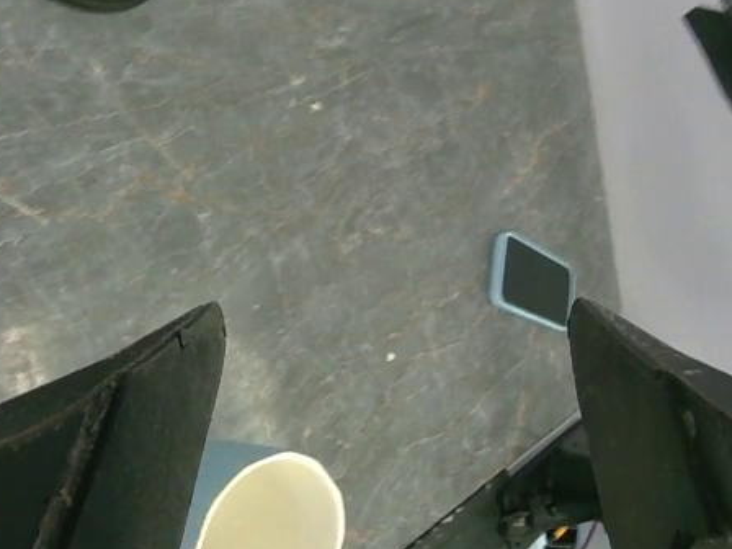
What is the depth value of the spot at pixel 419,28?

approximately 56.5 cm

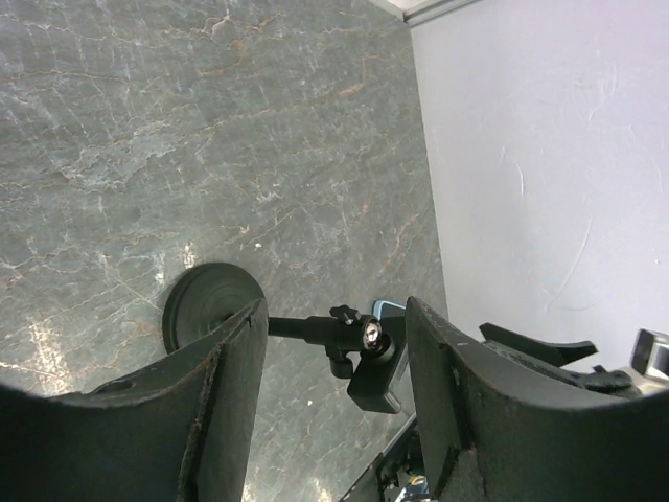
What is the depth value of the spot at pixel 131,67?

approximately 33.7 cm

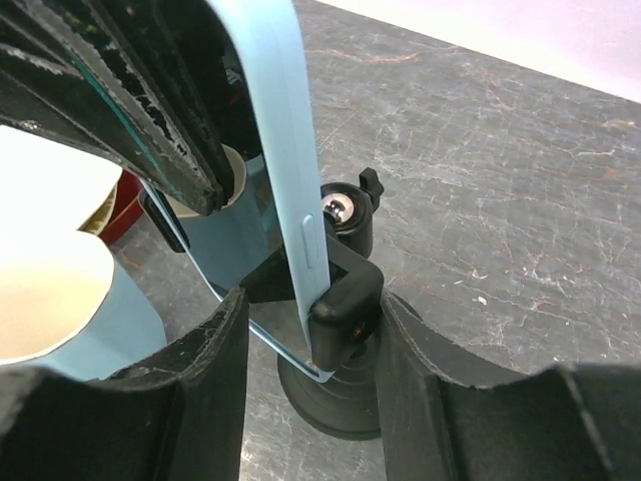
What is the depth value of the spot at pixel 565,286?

approximately 31.8 cm

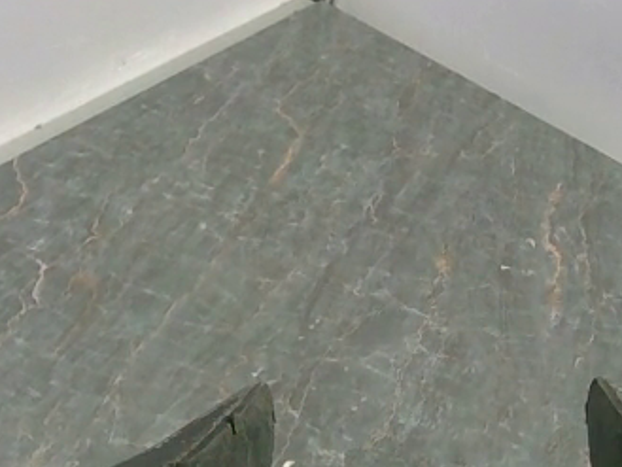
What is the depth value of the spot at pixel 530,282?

approximately 62.7 cm

